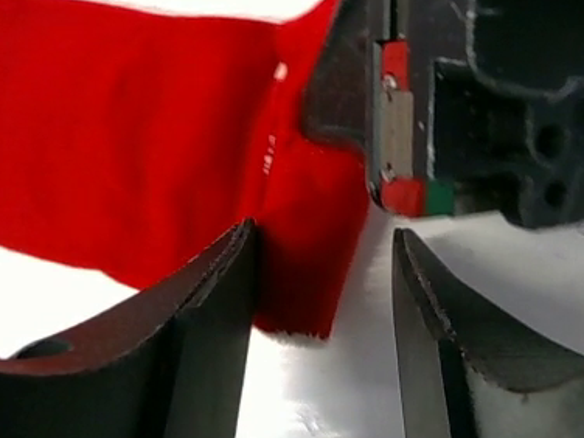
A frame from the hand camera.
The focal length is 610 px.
greater camera distance (point (406,84), point (263,199)) - Point (263,199).
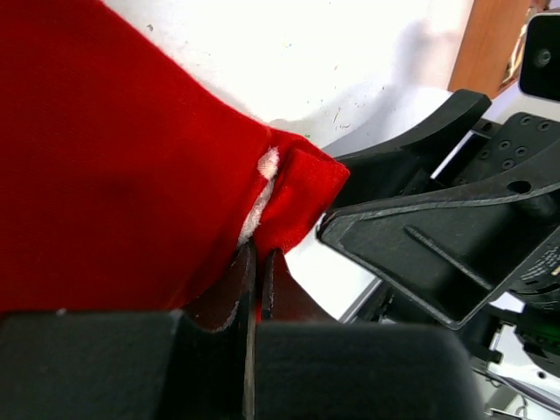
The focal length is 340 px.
greater camera distance (point (452,47), point (74,209)) - Point (452,47).
